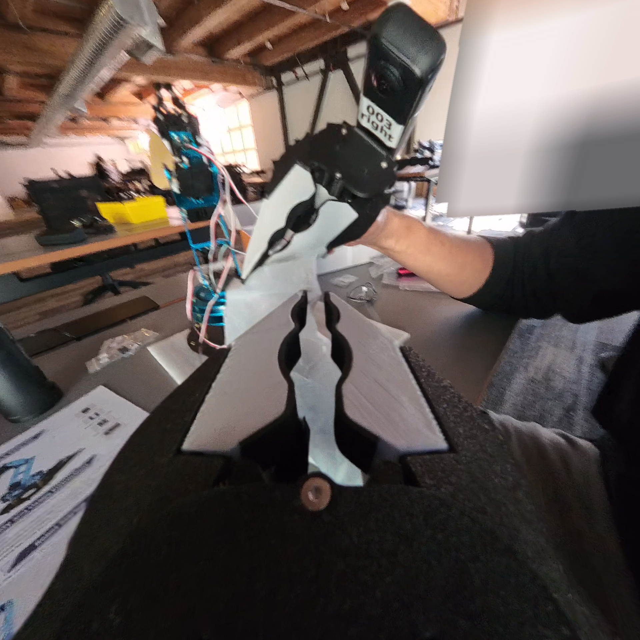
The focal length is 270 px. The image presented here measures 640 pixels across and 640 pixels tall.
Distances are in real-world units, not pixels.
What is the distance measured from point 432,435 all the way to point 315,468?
198 mm

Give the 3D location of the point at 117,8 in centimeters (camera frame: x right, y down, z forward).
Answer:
(-225.8, -346.8, 299.0)

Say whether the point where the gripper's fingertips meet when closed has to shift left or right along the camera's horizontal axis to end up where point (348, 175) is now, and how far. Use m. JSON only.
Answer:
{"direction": "right", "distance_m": 0.023}

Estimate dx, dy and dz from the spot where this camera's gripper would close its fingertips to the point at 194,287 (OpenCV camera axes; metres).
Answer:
(-0.202, -0.039, 0.281)

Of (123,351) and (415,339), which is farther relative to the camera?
(123,351)

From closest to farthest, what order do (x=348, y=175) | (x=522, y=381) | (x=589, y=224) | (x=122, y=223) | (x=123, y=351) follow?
(x=348, y=175) < (x=589, y=224) < (x=123, y=351) < (x=522, y=381) < (x=122, y=223)

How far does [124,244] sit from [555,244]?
1520mm

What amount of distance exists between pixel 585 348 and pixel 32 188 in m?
3.72

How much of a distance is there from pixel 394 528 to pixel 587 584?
1.190 ft

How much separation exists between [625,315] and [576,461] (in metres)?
1.96

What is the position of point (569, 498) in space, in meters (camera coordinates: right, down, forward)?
(0.281, 0.201, 0.302)

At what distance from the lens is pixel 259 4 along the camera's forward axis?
487.2 centimetres

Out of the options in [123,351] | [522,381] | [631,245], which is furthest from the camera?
[522,381]

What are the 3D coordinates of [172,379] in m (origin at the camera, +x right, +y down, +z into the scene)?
(-0.205, 0.083, 0.373)

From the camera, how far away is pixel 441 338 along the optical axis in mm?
404

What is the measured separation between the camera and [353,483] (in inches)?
8.84

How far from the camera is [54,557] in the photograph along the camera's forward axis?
0.678 feet

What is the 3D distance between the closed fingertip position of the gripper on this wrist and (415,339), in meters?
0.29

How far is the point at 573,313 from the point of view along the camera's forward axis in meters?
0.35

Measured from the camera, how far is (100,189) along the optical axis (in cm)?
219.2

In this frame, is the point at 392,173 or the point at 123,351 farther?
the point at 123,351

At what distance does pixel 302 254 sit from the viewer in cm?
19.8

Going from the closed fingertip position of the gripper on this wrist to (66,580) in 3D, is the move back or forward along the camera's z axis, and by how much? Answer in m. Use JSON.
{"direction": "back", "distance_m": 0.109}

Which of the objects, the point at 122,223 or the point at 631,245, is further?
the point at 122,223

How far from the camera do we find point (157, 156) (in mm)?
1243

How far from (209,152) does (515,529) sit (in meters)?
0.41

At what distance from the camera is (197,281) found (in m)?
0.44
